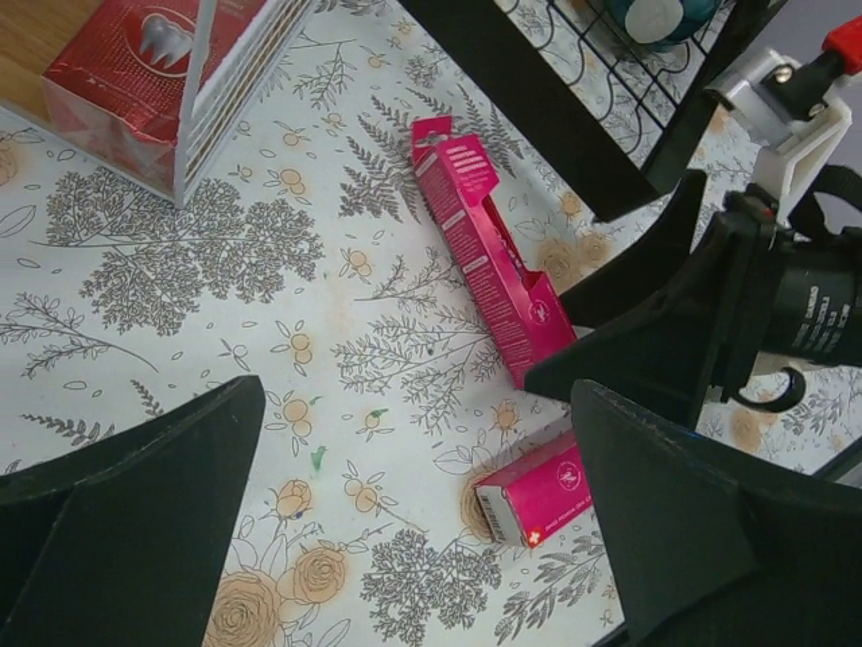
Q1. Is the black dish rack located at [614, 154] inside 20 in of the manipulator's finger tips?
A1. yes

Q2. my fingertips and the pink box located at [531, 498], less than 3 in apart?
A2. no

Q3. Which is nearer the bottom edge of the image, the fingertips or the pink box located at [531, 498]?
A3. the pink box located at [531, 498]

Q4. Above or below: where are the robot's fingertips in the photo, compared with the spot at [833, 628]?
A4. above

